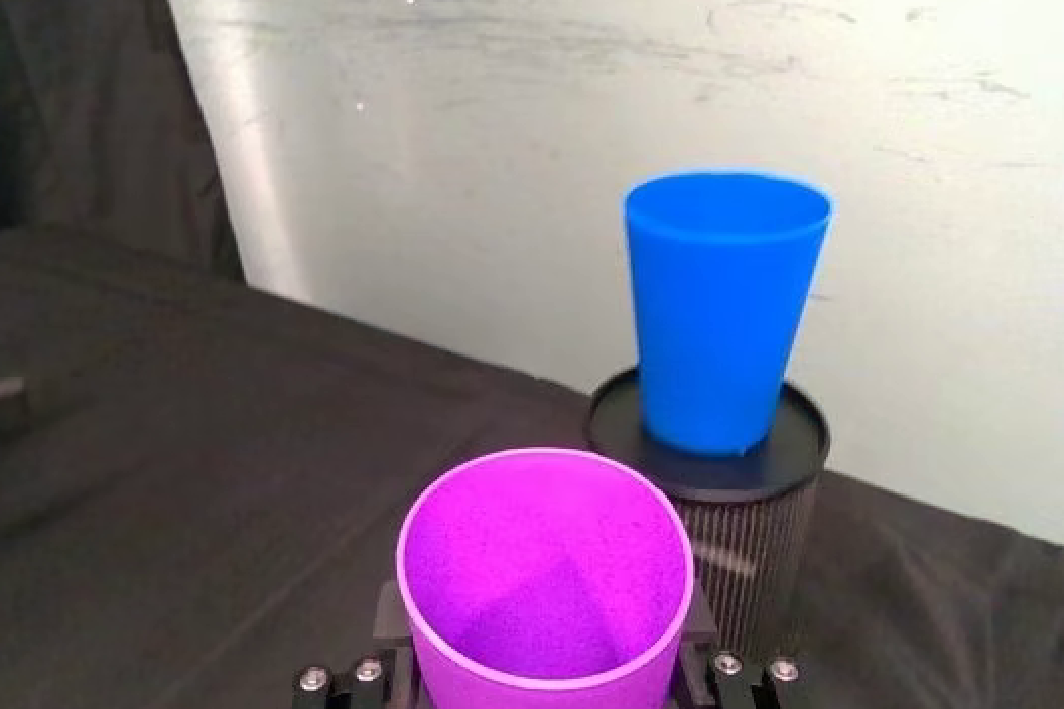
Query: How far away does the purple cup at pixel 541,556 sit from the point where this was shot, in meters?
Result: 0.161 meters
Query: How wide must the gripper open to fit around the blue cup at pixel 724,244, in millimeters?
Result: 49 millimeters
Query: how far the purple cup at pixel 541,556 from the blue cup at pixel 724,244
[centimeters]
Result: 10.6 centimeters
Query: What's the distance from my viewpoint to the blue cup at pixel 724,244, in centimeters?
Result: 21.9 centimeters
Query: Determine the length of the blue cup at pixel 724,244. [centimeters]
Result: 9.4 centimeters
